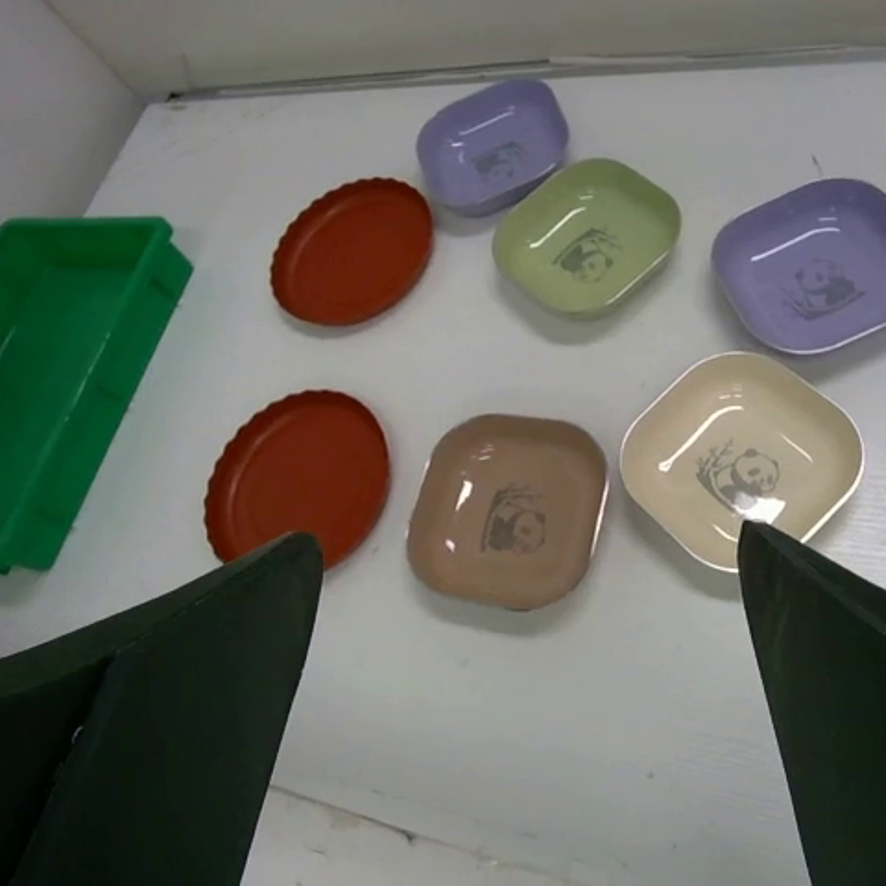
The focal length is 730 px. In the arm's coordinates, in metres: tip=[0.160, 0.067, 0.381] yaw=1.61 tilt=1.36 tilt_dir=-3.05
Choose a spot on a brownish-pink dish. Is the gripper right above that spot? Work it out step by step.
Brownish-pink dish: pixel (506, 515)
Where the gripper would land: (700, 734)
Offset right in the picture ≈ -0.128 m
Offset up in the picture ≈ 0.159 m
Picture right, in the arm's axes = (cos(yaw), sin(yaw)) = (cos(1.61), sin(1.61)) = (-0.039, 0.999)
Picture up, in the arm's axes = (-sin(yaw), cos(yaw)) = (-0.999, -0.039)
Move = offset right × picture right + offset up × picture up = -0.128 × (-0.039, 0.999) + 0.159 × (-0.999, -0.039) = (-0.154, -0.134) m
Goal = tip + move = (0.160, 0.067) + (-0.154, -0.134) = (0.006, -0.067) m
Distance to move = √((-0.154)² + (-0.134)²) = 0.204 m
Lined up (within 0.02 m)? 0.204 ≥ 0.02, so no
